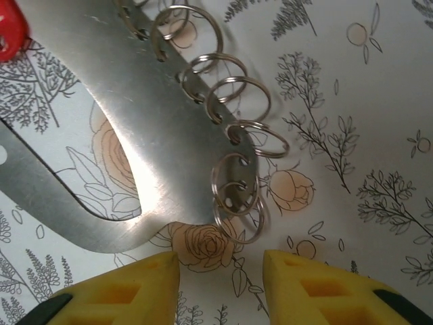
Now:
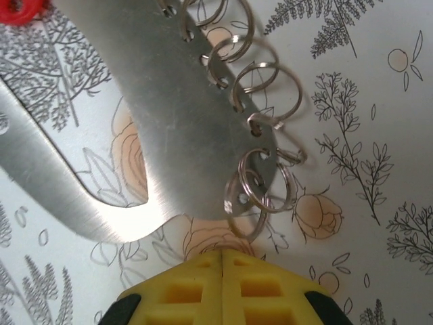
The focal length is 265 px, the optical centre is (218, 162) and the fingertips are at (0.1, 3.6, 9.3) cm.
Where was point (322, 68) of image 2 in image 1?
[283, 49]
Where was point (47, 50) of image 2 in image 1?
[20, 57]
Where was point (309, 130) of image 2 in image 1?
[276, 110]
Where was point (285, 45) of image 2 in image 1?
[246, 30]
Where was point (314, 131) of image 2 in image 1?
[280, 111]
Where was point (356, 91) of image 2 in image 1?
[319, 68]
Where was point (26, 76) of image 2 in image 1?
[4, 84]
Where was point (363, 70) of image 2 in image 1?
[324, 47]
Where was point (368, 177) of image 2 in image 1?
[336, 149]
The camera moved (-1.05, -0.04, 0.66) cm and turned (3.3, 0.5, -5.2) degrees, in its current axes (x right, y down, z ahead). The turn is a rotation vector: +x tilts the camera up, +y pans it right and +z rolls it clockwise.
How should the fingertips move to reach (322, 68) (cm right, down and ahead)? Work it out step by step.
Same point in image 1: (283, 49)
Lens distortion: small
With the camera's turn undone = (283, 49) rotated by (-3.3, -0.5, 5.2) degrees = (288, 73)
Disparity in x = 288 - 322 = -34 px
Pixels from centre = 288 - 218 = 70 px
Depth = (focal length * move right - pixels from centre * move ahead) / disparity = (265 * (-1.05) - 70 * 0.66) / (-34) = (-278.25 - 46.2) / (-34) = -324.45 / (-34) = 9.5 cm
Right of the camera = (x - centre x) * depth / focal length = (322 - 218) * 9.5 / 265 = 3.7 cm
Down from the camera = (y - centre y) * depth / focal length = (68 - 162) * 9.5 / 265 = -3.4 cm
From the fingertips = (right, down, depth) - fingertips = (3.7, -3.4, 9.5) - (0.1, 3.6, 9.3) = (3.6, -7.0, 0.2) cm
Between the fingers? no
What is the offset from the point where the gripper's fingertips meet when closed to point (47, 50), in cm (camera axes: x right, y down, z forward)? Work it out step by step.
Same point in image 1: (20, 57)
Lens distortion: small
With the camera's turn undone = (20, 57) rotated by (-3.3, -0.5, 5.2) degrees = (30, 57)
Disparity in x = 30 - 47 = -17 px
Pixels from centre = 30 - 218 = -188 px
Depth = (focal length * move right - pixels from centre * move ahead) / disparity = (265 * (-1.05) - (-188) * 0.66) / (-17) = (-278.25 - (-124.08)) / (-17) = -154.17 / (-17) = 9.1 cm
Right of the camera = (x - centre x) * depth / focal length = (47 - 218) * 9.1 / 265 = -5.9 cm
Down from the camera = (y - centre y) * depth / focal length = (50 - 162) * 9.1 / 265 = -3.8 cm
From the fingertips = (right, down, depth) - fingertips = (-5.9, -3.8, 9.1) - (0.1, 3.6, 9.3) = (-6.0, -7.4, -0.2) cm
Between the fingers? no
